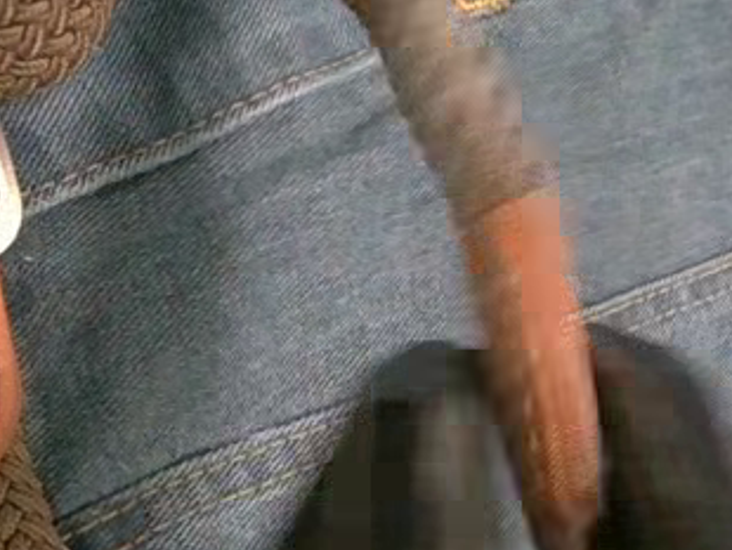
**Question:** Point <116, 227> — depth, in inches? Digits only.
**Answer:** 6.6

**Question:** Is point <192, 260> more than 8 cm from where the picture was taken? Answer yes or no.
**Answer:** Yes

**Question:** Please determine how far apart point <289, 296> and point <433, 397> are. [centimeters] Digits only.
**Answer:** 10.7

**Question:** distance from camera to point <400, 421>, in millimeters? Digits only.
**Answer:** 73

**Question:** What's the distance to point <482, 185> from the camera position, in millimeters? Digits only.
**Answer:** 82

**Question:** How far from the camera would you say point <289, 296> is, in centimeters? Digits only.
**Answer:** 17.9

